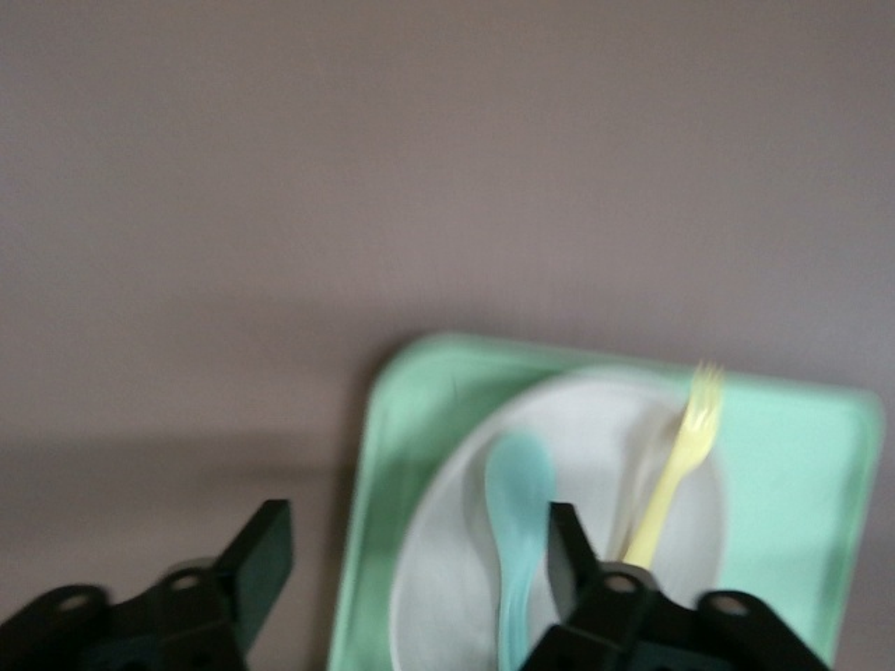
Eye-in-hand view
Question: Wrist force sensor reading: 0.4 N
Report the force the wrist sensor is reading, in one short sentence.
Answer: The wrist force sensor reads 0.4 N.

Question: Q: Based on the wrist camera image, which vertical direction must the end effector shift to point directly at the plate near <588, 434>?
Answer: up

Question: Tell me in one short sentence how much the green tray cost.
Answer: I can't tell the tray's price from a photo.

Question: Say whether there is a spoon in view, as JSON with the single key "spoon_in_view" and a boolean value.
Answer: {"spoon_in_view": true}

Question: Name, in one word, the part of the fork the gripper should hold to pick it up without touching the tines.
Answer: Handle

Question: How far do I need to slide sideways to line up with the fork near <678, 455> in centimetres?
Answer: 11 to the right

